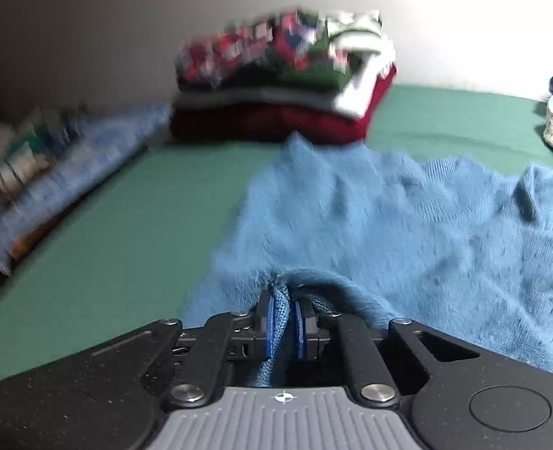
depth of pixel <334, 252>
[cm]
22.1
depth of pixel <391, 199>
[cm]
24.7
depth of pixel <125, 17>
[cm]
58.3
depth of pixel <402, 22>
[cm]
39.6
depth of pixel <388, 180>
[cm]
26.5
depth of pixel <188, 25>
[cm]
54.9
